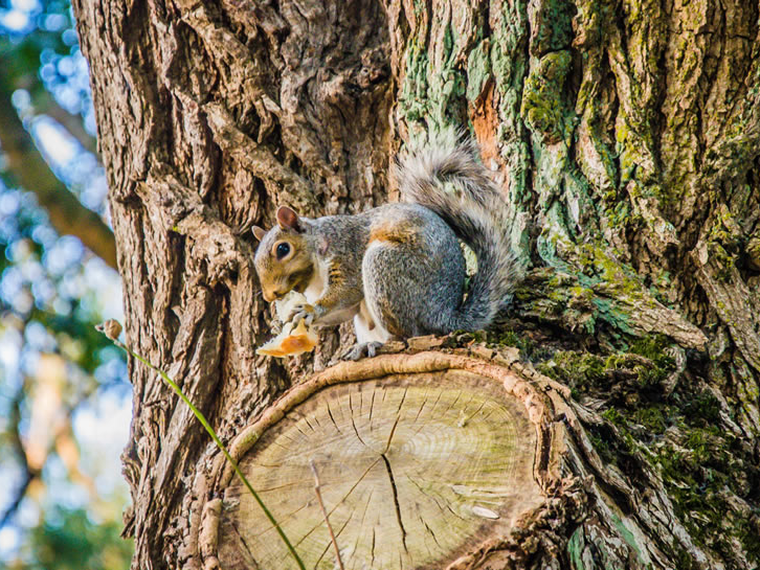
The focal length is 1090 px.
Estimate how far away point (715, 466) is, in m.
0.761
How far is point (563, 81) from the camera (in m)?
0.894
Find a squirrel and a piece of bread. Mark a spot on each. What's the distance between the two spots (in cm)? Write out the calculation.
Squirrel: at (399, 252), depth ~ 90.6 cm
Piece of bread: at (290, 332), depth ~ 87.9 cm
Offset in the image plane ~ 11.0 cm
Depth offset = 90.6 - 87.9 = 2.7 cm
Distance = sqrt(offset in the image plane**2 + depth offset**2) = sqrt(11.0**2 + 2.7**2) = 11.3 cm
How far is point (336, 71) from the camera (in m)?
0.967
